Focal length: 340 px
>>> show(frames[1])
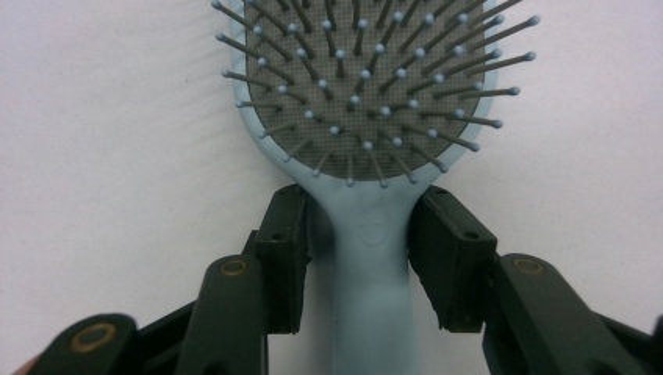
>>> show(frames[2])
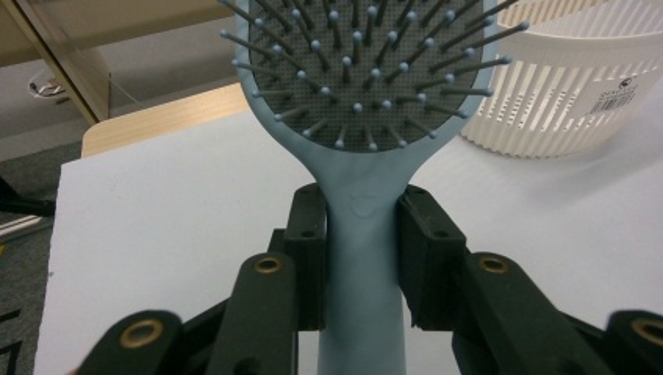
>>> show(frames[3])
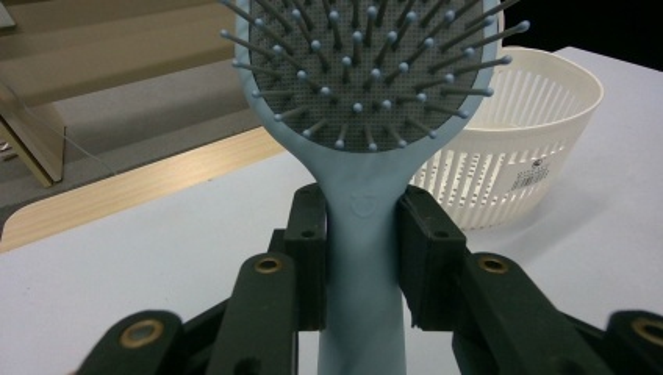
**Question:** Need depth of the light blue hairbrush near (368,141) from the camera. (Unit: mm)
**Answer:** Looks like 84mm.

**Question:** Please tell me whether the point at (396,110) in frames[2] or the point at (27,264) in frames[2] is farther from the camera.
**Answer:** The point at (27,264) in frames[2] is farther.

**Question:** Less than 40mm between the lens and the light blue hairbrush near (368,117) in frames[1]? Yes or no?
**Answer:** No.

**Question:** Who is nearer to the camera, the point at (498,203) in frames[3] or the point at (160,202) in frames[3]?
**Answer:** The nearer one is the point at (498,203) in frames[3].

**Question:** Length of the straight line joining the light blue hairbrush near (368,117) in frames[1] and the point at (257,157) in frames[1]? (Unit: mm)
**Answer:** Close to 45mm.

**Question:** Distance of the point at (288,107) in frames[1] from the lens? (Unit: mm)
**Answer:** Maybe 79mm.

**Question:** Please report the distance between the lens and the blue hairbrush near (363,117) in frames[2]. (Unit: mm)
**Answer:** Somewhere near 85mm.

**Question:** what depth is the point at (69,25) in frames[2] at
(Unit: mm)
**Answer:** 1244mm, roughly.

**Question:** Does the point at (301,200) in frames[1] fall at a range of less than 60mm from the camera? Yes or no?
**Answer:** No.

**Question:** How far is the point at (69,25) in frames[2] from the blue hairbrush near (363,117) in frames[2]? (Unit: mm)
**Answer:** I get 1623mm.

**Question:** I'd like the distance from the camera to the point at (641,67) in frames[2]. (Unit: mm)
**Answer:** About 212mm from the camera.

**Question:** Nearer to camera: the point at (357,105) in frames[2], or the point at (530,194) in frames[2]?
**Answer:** The point at (357,105) in frames[2] is closer to the camera.

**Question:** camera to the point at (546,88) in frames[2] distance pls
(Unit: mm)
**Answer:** The depth is 222mm.

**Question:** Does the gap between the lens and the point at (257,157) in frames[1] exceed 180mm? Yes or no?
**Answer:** No.

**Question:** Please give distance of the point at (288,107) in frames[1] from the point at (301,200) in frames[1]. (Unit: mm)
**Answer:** My estimate is 23mm.

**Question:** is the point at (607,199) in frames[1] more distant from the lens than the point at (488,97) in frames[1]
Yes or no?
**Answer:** Yes.

